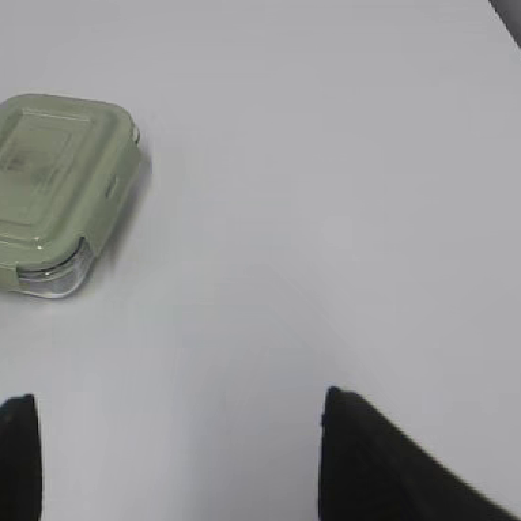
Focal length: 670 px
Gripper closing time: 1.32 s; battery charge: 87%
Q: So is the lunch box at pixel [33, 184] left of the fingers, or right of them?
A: left
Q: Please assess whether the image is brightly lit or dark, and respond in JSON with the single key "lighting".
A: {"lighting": "brightly lit"}
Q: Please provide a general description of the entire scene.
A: A food container with a green lid rests on a plain, pale surface at the left side of the view. Two dark gripper fingers are visible along the bottom edge, and most of the surface is empty.
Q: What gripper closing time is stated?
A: The stated gripper closing time is 1.32 s.
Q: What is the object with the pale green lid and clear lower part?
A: It is a food storage container with a clip-on lid.
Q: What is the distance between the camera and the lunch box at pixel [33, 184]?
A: 41.3 centimeters
